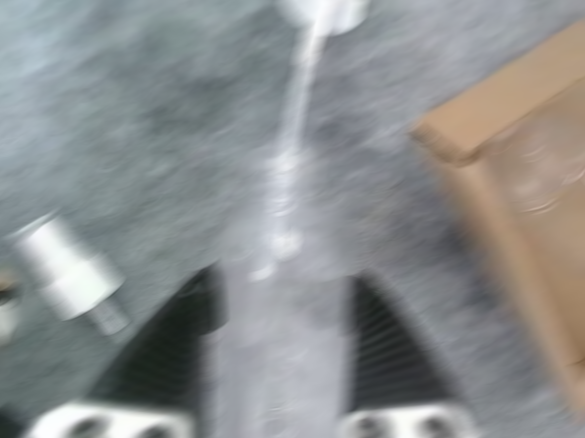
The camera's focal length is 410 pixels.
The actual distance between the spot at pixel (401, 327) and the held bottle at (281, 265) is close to 4 cm.
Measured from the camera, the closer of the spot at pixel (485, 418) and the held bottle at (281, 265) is the held bottle at (281, 265).
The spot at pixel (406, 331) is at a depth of 11 cm.
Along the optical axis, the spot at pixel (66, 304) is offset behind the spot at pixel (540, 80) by 4 cm.
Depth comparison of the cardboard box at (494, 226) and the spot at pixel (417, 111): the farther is the spot at pixel (417, 111).
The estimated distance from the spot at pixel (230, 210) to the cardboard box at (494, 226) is 11 cm.
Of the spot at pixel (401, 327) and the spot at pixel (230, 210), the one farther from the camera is the spot at pixel (230, 210).
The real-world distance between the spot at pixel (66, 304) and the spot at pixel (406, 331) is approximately 14 cm.
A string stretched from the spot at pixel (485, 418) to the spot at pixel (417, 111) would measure 18 cm.
